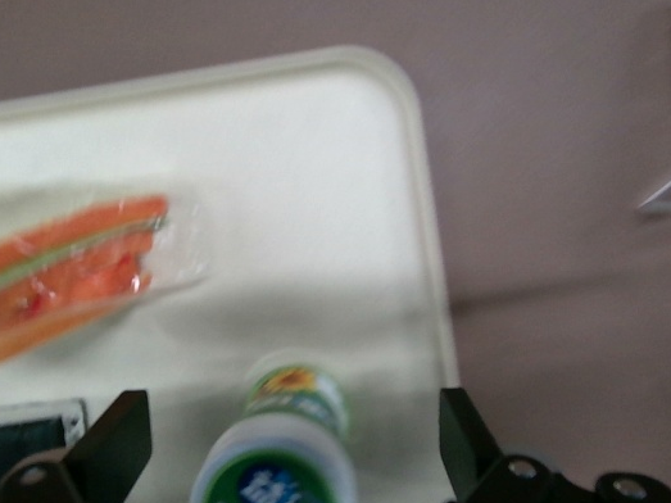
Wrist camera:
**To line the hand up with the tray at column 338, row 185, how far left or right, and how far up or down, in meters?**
Right: 0.013 m, up: 0.061 m.

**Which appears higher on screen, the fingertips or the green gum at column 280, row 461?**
The fingertips.

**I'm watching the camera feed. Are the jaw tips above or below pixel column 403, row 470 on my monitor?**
Above.

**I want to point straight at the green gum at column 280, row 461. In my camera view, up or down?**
Down.

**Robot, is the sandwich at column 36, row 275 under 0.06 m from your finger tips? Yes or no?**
No.

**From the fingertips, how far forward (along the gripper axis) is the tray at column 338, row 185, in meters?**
0.094 m.

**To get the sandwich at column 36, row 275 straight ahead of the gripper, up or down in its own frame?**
Up.

